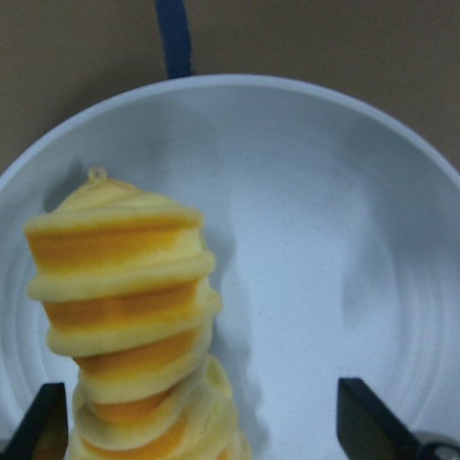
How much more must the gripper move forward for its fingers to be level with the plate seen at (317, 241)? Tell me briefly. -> About 0.014 meters.
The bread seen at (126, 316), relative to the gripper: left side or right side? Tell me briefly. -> Left, that's it.
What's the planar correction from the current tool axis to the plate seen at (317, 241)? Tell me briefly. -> I'd say 0.046 meters right and 0.054 meters up.
